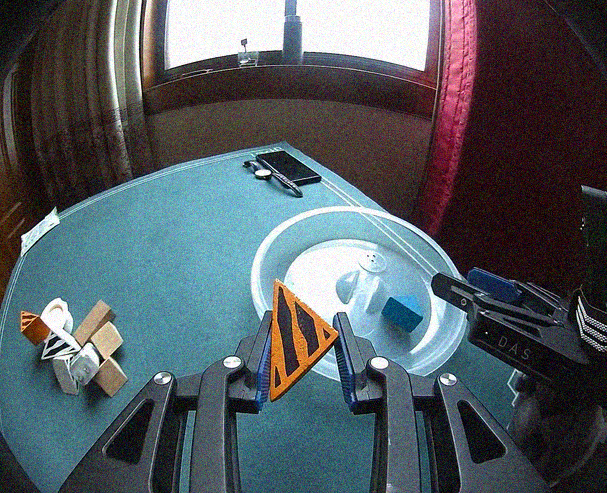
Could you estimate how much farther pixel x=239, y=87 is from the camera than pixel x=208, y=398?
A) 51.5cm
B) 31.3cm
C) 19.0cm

A

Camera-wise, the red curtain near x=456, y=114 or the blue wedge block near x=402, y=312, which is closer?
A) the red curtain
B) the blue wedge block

B

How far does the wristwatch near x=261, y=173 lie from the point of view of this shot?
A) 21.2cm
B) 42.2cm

B

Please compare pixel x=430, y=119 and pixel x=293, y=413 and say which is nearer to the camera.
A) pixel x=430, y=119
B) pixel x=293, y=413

B

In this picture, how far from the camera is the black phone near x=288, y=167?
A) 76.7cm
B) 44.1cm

B

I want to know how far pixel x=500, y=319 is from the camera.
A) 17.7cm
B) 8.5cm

B

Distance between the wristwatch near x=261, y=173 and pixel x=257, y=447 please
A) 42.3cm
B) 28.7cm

A

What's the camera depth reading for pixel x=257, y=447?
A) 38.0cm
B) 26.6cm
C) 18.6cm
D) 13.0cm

D

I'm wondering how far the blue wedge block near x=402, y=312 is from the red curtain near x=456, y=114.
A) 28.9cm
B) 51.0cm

B

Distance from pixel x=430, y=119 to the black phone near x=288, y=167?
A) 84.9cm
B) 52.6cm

B

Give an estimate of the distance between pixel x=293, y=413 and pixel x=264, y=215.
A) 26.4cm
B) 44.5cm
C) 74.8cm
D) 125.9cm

A

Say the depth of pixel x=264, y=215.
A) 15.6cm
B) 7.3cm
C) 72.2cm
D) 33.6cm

D

